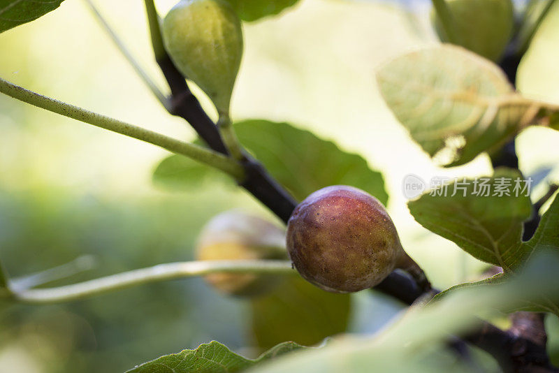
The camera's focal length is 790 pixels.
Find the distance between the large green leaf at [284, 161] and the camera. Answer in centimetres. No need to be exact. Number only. 40
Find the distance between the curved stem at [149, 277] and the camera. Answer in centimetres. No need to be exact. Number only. 35
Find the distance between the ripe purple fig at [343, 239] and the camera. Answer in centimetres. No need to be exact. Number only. 27
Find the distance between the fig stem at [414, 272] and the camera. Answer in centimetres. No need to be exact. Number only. 30
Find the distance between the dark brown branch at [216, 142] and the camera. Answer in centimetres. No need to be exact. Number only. 32
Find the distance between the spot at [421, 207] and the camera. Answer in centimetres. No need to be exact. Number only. 26
